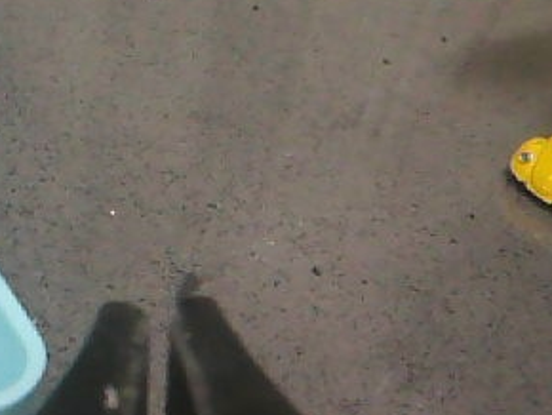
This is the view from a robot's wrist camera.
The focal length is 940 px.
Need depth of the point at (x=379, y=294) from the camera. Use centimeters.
42.1
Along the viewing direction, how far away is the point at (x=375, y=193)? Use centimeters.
47.8
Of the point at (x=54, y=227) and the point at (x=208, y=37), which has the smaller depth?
point at (x=54, y=227)
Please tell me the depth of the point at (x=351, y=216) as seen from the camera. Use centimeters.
45.8
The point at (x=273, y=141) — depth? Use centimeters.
48.8
